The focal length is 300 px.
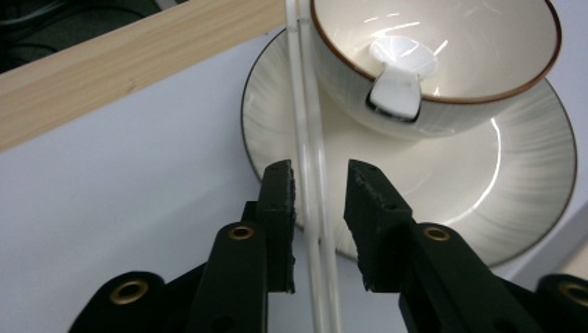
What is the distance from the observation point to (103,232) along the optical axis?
16.7 centimetres

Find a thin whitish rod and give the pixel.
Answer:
[315,229]

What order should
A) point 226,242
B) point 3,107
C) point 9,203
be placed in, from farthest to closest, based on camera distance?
1. point 3,107
2. point 9,203
3. point 226,242

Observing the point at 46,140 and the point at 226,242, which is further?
the point at 46,140

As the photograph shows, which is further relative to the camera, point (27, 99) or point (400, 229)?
point (27, 99)

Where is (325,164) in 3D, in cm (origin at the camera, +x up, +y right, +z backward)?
(0.1, 1.9, -18.1)

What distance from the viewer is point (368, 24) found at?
18.4cm

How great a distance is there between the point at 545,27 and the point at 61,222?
26.9cm

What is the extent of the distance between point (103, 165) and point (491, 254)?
0.218 metres

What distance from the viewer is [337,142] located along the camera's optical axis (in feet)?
0.619

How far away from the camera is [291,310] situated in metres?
0.151

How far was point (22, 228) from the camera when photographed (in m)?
0.168

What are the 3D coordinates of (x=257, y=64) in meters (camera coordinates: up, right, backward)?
(0.061, -0.022, -0.181)

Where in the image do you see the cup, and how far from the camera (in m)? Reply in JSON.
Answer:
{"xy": [487, 42], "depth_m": 0.162}

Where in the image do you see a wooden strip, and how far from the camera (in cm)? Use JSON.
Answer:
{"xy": [104, 71], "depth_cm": 24.3}

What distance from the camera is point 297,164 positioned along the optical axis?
0.588 ft

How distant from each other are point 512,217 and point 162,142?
0.204 metres

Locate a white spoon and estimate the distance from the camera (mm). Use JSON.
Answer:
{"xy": [398, 90], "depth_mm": 102}

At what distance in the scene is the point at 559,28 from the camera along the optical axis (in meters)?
0.134

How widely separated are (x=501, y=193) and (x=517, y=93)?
7.0 cm

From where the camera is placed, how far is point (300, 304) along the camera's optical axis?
0.152 meters
